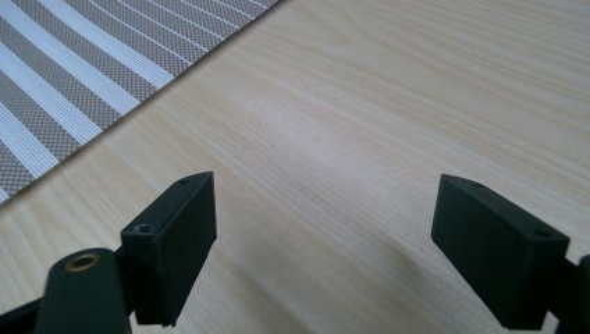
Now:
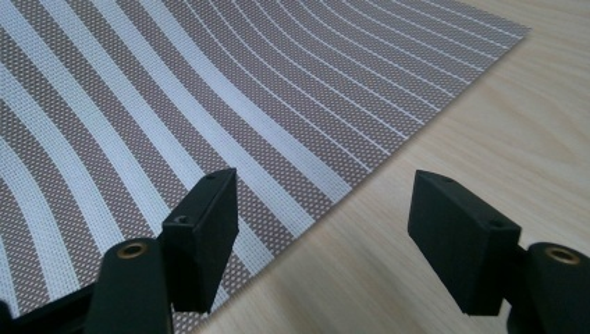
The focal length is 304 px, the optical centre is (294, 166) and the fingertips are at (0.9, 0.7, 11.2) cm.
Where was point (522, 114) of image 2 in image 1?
[319, 17]
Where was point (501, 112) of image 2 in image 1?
[304, 17]
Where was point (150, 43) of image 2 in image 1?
out of view
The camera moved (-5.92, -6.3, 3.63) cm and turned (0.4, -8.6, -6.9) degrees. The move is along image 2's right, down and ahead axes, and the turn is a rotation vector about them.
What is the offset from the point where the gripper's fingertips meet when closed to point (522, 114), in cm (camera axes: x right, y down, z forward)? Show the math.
Match in image 1: (319, 17)
Lens distortion: small
Without the rotation = (319, 17) rotated by (-0.4, 8.6, 6.9) degrees = (384, 22)
Disparity in x = 384 - 522 = -138 px
Pixels from centre = 384 - 294 = 90 px
Depth = (focal length × move right - pixels from centre × move ahead) / disparity = (304 × (-5.92) - 90 × 3.63) / (-138) = (-1799.68 - 326.7) / (-138) = -2126.38 / (-138) = 15.4 cm
Right of the camera ≈ 11.7 cm
Down from the camera ≈ -2.7 cm
Offset = (right, down, depth) - fingertips = (11.7, -2.7, 15.4) - (0.9, 0.7, 11.2) = (10.8, -3.4, 4.2) cm
Between the fingers? no
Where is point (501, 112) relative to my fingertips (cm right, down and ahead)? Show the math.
Match in image 1: (304, 17)
Lens distortion: small
Without the rotation = (304, 17) rotated by (-0.4, 8.6, 6.9) degrees = (368, 22)
Disparity in x = 368 - 501 = -133 px
Pixels from centre = 368 - 294 = 74 px
Depth = (focal length × move right - pixels from centre × move ahead) / disparity = (304 × (-5.92) - 74 × 3.63) / (-133) = (-1799.68 - 268.62) / (-133) = -2068.3 / (-133) = 15.6 cm
Right of the camera ≈ 10.8 cm
Down from the camera ≈ -2.8 cm
Offset = (right, down, depth) - fingertips = (10.8, -2.8, 15.6) - (0.9, 0.7, 11.2) = (9.9, -3.5, 4.4) cm
Between the fingers? no
